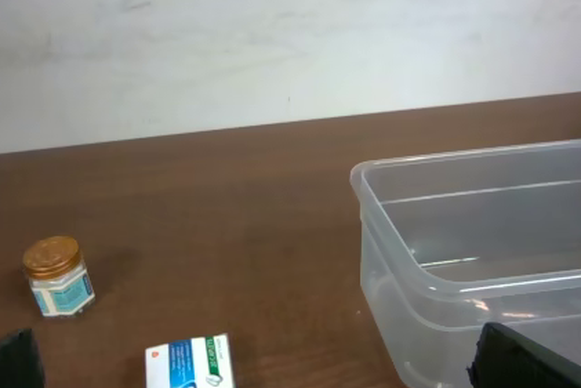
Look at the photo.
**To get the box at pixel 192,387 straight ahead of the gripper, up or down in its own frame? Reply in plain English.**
Move down.

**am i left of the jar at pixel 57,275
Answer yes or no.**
no

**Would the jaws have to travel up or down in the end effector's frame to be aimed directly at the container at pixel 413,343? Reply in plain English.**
Move the gripper down.

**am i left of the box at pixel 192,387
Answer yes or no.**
no

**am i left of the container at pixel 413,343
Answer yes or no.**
yes

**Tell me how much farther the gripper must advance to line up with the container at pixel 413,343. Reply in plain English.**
Roughly 4.5 in ahead of the tips.

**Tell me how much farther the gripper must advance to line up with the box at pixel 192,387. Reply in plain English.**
That'd be 4.1 in.

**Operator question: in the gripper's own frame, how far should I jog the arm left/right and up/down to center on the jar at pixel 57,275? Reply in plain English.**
Go 5.8 in to the left and 4.8 in down.

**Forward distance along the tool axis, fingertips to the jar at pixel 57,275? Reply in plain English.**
Estimated 7.4 in.

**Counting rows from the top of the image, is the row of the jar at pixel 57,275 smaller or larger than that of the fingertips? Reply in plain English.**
The row number is smaller for the jar at pixel 57,275.

